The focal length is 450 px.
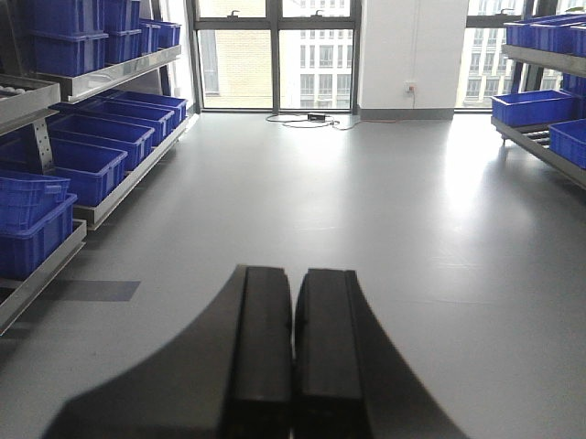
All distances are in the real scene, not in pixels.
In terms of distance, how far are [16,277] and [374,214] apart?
163.5cm

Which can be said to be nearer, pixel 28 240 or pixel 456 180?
pixel 28 240

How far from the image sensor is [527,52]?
2999 millimetres

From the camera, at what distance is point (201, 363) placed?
0.266 ft

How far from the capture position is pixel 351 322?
98mm

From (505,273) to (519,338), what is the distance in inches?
16.50

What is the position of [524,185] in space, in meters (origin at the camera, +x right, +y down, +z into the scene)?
(1.450, -0.079, 2.766)

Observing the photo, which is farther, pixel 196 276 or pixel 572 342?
pixel 196 276

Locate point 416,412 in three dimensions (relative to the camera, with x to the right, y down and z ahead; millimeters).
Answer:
(21, 35, 74)

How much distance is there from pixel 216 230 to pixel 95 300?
69.3 cm

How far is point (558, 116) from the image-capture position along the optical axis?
10.490 feet

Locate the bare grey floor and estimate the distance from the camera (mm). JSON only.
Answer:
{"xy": [366, 210], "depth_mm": 2438}

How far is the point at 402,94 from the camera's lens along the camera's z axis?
14.385 feet

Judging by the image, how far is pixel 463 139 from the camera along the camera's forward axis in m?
3.737

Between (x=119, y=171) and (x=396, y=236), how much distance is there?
1.365 m

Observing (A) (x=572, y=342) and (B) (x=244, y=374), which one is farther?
(A) (x=572, y=342)

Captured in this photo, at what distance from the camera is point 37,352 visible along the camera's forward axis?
4.645 feet

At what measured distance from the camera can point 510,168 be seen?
3059mm
